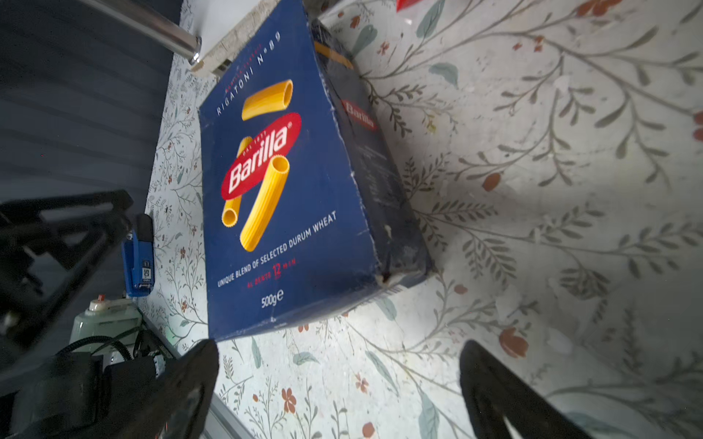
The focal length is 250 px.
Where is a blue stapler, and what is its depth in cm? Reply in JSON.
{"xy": [137, 246], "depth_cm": 45.8}
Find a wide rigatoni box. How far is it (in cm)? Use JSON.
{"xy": [313, 238], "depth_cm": 12.3}
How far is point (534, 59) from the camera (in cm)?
13.5
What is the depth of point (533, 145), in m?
0.130
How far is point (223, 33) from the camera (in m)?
0.242
